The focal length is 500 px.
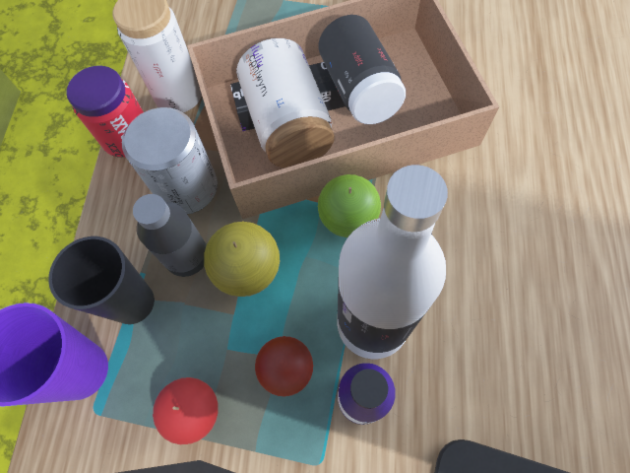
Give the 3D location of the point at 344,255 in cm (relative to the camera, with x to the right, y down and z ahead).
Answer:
(2.0, 1.4, 35.2)

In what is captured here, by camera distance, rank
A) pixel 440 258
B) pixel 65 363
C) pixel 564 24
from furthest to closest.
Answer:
pixel 564 24, pixel 65 363, pixel 440 258

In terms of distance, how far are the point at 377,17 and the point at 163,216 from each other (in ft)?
1.260

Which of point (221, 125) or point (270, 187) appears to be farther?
point (221, 125)

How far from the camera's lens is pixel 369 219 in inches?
20.54

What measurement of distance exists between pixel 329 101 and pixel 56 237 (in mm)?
1247

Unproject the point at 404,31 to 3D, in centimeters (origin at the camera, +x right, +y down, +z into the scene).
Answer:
(12.0, -27.6, 67.1)

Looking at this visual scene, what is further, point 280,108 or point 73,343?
point 280,108

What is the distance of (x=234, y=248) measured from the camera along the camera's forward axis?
487 mm

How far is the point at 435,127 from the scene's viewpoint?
1.741ft

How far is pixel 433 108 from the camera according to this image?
2.044 feet

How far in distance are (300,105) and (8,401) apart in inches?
15.02

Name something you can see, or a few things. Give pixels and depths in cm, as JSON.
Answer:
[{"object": "jar", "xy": [158, 51], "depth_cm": 53.5}, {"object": "bottle", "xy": [169, 235], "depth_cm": 46.8}, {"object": "ball", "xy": [283, 366], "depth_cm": 45.8}]

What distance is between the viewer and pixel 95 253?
0.480 metres

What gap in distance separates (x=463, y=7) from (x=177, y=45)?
15.68 inches

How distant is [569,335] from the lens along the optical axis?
0.517m

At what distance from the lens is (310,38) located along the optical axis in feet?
2.064

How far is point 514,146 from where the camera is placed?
604 mm
